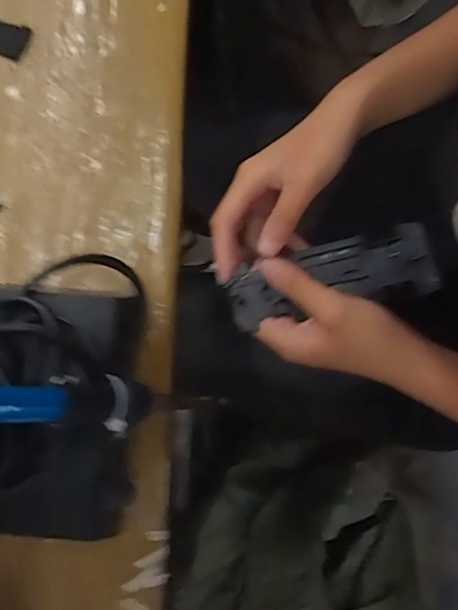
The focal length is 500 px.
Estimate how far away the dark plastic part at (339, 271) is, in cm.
32.9
